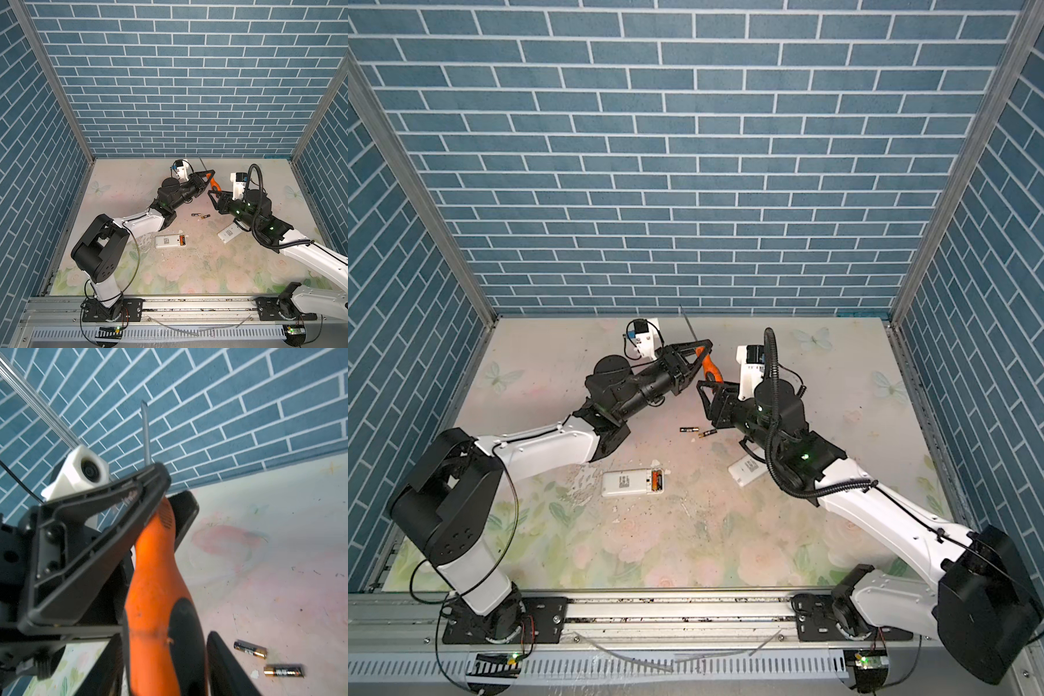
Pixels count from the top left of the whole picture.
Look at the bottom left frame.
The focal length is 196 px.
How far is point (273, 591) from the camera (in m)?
0.316
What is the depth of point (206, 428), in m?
0.495
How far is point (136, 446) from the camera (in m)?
0.637
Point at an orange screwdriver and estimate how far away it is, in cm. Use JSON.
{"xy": [156, 589], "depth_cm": 7.5}
